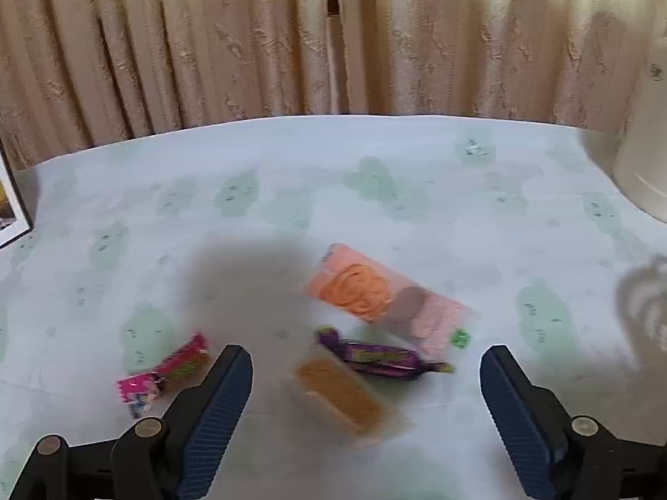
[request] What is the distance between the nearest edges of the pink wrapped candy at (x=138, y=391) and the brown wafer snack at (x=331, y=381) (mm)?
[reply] 58
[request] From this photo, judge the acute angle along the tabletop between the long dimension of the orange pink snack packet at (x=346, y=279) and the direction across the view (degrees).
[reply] 38
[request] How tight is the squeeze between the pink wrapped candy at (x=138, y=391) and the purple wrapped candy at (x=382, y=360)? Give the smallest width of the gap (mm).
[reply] 69
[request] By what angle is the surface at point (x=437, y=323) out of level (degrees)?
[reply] 10
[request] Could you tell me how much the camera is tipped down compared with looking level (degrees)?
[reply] 46
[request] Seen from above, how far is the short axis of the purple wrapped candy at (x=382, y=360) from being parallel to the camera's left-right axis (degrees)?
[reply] 62
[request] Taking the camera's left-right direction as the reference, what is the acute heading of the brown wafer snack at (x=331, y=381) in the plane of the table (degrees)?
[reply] 44
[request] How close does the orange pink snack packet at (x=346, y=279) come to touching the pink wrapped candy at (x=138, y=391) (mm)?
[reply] 75
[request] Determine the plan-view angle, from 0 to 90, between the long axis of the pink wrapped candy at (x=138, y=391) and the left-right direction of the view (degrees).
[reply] 38
